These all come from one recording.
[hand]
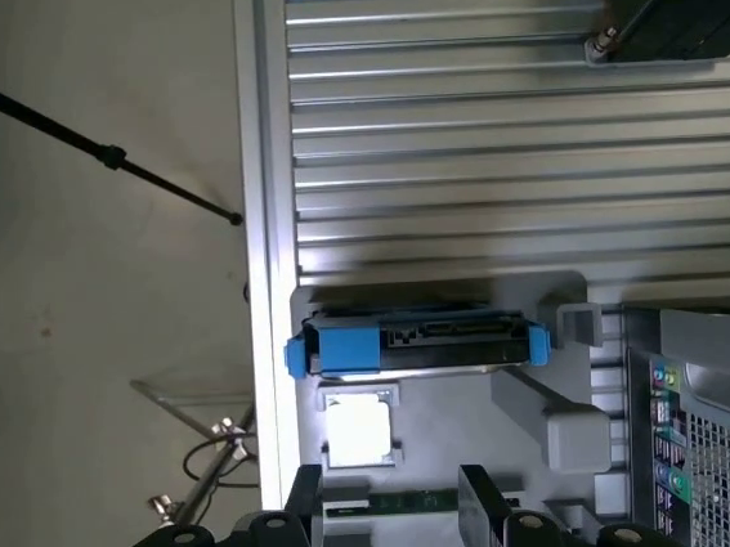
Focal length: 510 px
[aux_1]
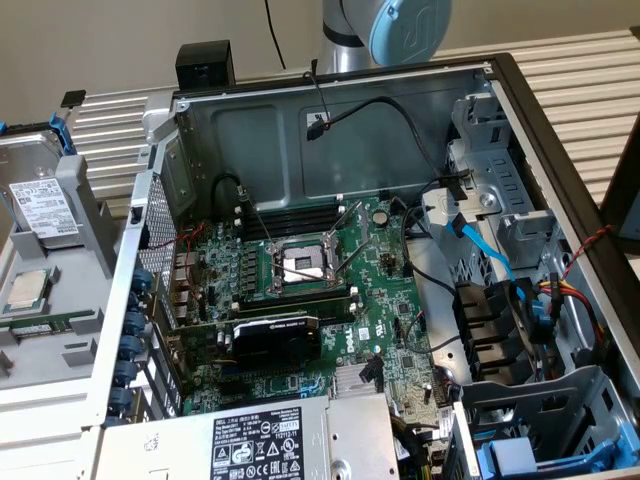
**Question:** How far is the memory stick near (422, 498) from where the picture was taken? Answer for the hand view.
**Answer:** Approximately 35.7 centimetres.

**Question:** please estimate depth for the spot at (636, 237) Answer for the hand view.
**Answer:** Somewhere near 37.7 centimetres.

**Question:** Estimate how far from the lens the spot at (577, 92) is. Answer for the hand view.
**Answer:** It's roughly 37.5 centimetres from the lens.

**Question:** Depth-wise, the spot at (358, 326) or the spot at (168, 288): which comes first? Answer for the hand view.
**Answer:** The spot at (358, 326) is the nearer one.

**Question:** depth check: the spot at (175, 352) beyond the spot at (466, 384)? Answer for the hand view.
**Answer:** yes

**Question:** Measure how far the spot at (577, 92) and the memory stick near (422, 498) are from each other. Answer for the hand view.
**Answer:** Estimated: 31.5 centimetres.

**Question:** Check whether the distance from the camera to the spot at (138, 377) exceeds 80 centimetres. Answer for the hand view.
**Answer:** yes

